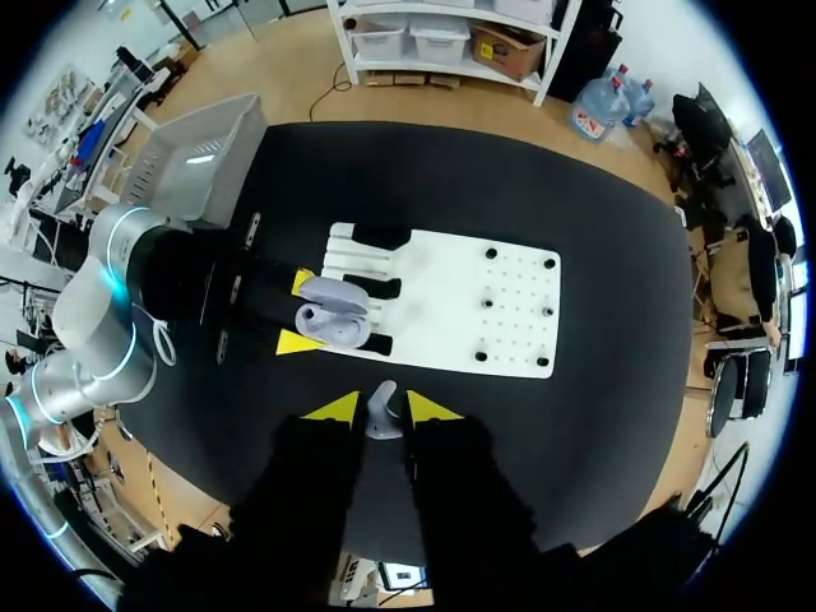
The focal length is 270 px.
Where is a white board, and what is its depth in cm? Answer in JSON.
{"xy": [474, 313], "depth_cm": 29.8}
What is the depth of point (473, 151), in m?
0.336
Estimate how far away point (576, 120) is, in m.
1.042
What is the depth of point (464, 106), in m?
1.197
